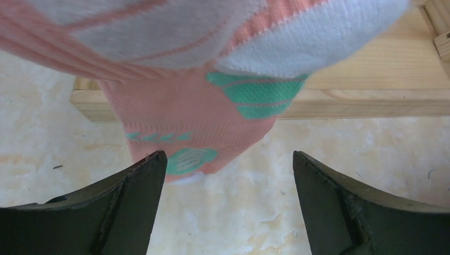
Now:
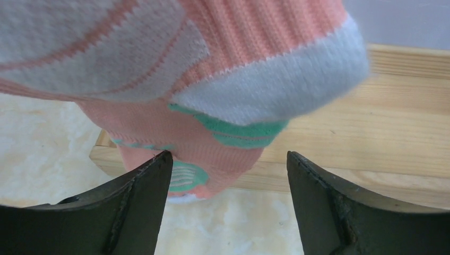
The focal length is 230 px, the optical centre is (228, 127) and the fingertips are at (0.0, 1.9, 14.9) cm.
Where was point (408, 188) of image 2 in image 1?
[368, 100]
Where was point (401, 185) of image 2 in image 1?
[362, 98]
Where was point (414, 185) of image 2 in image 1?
[372, 97]
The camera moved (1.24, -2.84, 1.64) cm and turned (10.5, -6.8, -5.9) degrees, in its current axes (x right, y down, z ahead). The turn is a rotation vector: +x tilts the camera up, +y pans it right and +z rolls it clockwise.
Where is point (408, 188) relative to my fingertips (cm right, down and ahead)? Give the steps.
Same point in image 1: (368, 100)
Lens distortion: small
Without the rotation = (368, 100) rotated by (-10.5, 6.8, 5.9) degrees = (409, 159)
Parallax in y = 159 − 188 = -29 px
Pixels from centre = 159 − 127 = 32 px
Depth = (focal length × move down − pixels from centre × move ahead) / parallax = (230 × (-2.84) − 32 × 1.64) / (-29) = (-653.2 − 52.48) / (-29) = -705.68 / (-29) = 24.3 cm
Right of the camera ≈ 19.3 cm
Down from the camera ≈ 6.6 cm
Offset = (right, down, depth) − fingertips = (19.3, 6.6, 24.3) − (0.0, 1.9, 14.9) = (19.3, 4.7, 9.4) cm
Between the fingers? no
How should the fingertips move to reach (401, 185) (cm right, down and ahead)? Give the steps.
Same point in image 1: (362, 98)
Lens distortion: small
Without the rotation = (362, 98) rotated by (-10.5, 6.8, 5.9) degrees = (402, 156)
Parallax in y = 156 − 185 = -29 px
Pixels from centre = 156 − 127 = 29 px
Depth = (focal length × move down − pixels from centre × move ahead) / parallax = (230 × (-2.84) − 29 × 1.64) / (-29) = (-653.2 − 47.56) / (-29) = -700.76 / (-29) = 24.2 cm
Right of the camera ≈ 18.5 cm
Down from the camera ≈ 6.1 cm
Offset = (right, down, depth) − fingertips = (18.5, 6.1, 24.2) − (0.0, 1.9, 14.9) = (18.5, 4.2, 9.3) cm
Between the fingers? no
